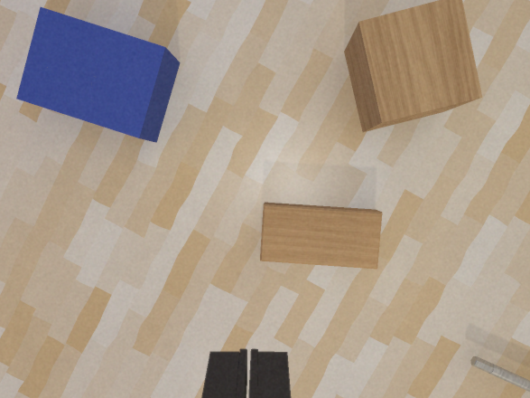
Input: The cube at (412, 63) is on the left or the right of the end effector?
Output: right
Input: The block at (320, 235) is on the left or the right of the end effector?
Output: right
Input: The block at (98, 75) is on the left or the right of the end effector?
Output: left
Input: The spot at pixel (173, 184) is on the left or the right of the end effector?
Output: left
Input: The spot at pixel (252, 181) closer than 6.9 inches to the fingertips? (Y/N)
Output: Y
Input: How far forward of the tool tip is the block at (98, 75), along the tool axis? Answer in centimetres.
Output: 12.0
